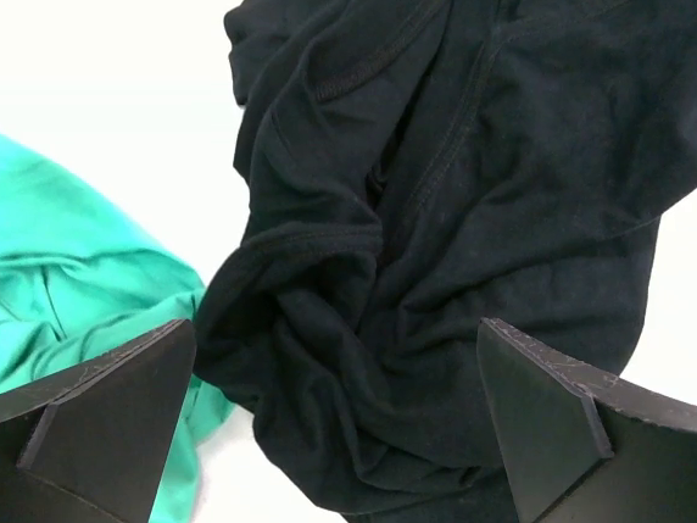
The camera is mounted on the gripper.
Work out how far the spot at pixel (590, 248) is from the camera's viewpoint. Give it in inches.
About 7.8 in.
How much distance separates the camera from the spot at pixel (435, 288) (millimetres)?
About 204 mm.
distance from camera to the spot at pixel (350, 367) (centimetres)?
About 18.7 cm.
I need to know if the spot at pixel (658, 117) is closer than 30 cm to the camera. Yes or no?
Yes.
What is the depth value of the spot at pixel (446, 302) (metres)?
About 0.207 m.
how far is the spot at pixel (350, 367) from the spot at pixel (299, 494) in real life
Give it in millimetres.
About 98 mm.
